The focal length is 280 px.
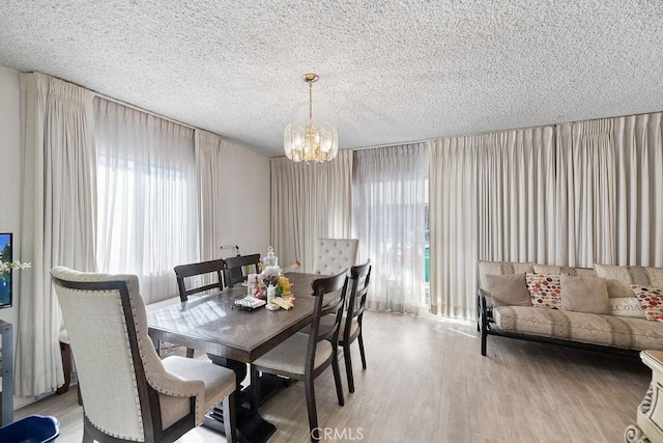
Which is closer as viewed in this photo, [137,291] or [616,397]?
[137,291]

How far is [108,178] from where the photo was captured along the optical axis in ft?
8.68

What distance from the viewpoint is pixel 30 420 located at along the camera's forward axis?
4.69 feet

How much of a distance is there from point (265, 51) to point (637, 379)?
405cm

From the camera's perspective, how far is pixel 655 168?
3047 mm

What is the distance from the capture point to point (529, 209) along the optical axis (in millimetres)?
3500

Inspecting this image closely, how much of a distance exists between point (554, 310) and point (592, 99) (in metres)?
2.08

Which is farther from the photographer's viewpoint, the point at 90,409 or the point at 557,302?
the point at 557,302

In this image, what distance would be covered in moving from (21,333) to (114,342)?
1.75 m

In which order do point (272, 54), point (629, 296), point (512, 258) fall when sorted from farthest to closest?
point (512, 258) > point (629, 296) > point (272, 54)

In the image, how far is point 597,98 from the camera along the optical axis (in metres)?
2.66

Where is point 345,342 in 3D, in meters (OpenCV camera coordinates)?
(0.11, 0.95, 2.20)

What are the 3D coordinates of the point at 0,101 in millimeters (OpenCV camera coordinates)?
(-2450, -890, 2072)

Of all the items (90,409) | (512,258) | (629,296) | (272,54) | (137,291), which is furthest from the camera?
(512,258)

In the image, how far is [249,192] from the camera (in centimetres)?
453

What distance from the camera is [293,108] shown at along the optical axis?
115 inches

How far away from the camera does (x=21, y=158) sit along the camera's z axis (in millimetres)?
2158

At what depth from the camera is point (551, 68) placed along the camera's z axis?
7.07 feet

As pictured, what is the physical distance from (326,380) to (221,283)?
130cm

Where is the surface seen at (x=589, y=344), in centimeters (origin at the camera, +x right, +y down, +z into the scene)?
(234, 111, 253)

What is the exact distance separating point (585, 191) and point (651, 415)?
8.79ft

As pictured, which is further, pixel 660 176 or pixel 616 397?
pixel 660 176

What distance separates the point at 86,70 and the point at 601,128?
5095 millimetres
